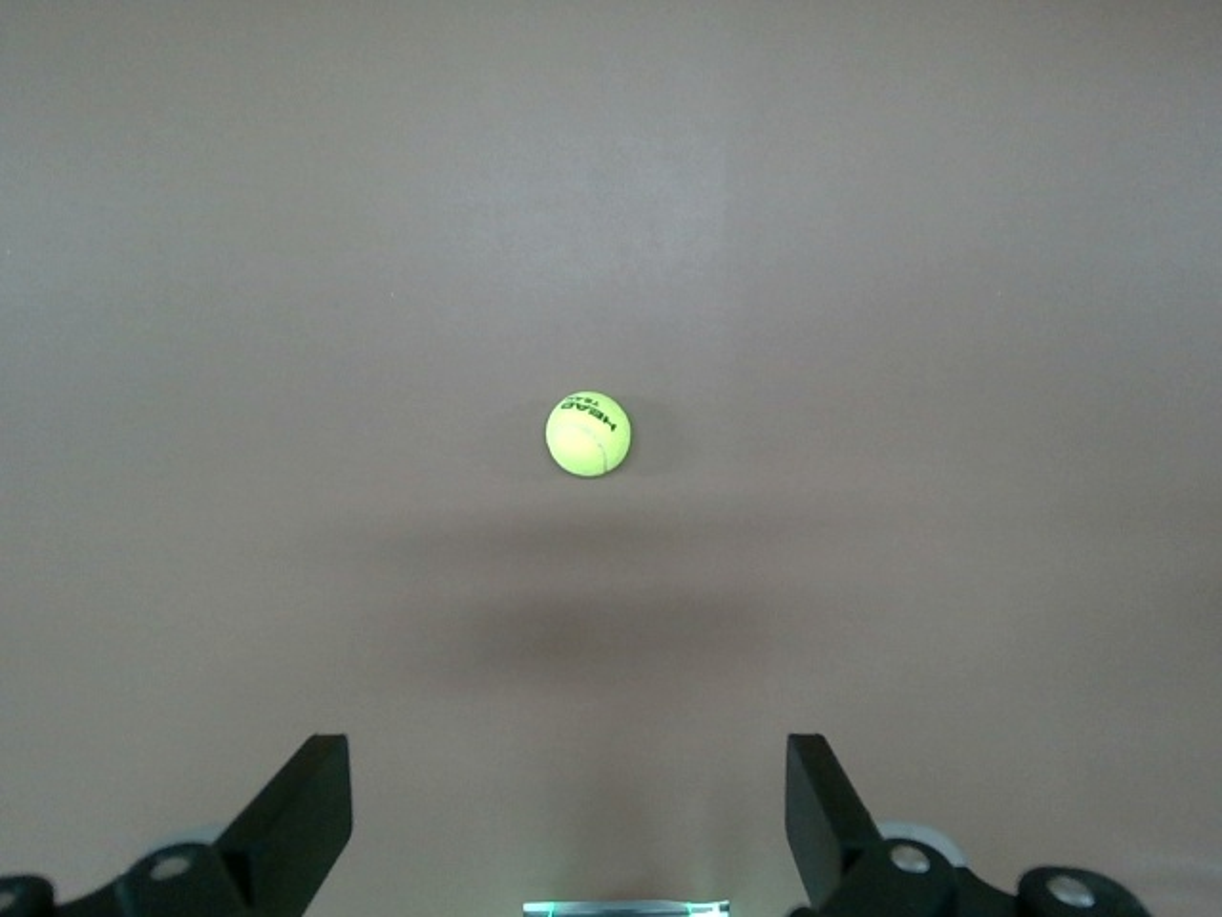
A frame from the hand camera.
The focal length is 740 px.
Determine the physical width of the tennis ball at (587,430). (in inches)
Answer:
2.5 in
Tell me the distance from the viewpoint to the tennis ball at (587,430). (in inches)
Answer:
22.1 in
